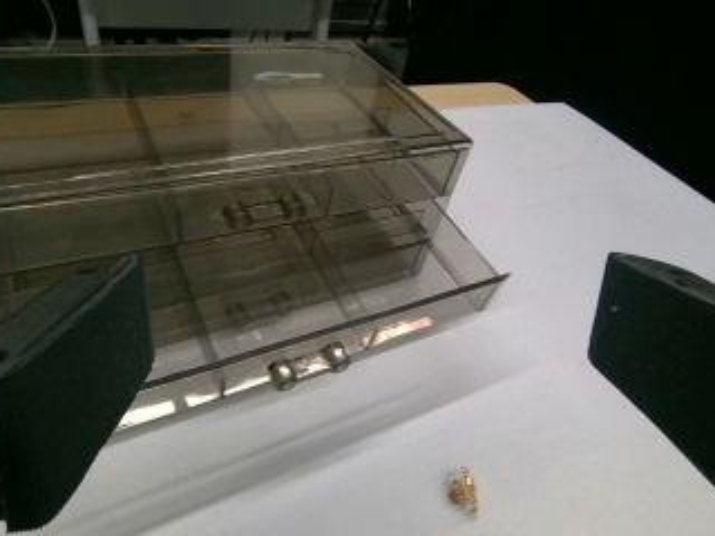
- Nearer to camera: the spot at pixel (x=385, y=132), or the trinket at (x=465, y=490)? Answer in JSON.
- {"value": "trinket at (x=465, y=490)"}
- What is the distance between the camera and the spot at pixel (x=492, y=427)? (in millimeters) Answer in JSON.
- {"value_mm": 255}
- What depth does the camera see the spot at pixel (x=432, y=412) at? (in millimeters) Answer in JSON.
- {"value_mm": 255}
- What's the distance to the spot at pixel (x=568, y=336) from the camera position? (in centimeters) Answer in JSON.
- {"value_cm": 31.5}
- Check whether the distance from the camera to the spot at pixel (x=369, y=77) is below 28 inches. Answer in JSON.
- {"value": true}
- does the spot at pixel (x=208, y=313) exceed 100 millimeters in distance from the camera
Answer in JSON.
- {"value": true}
